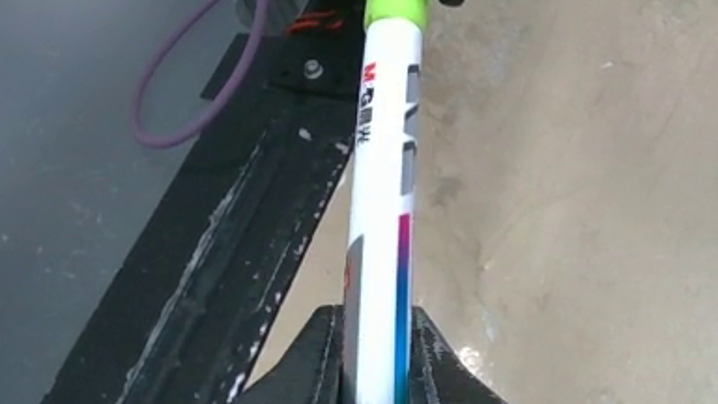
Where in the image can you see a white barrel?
(380, 260)
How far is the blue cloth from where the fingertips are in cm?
The camera can't see the blue cloth from here.
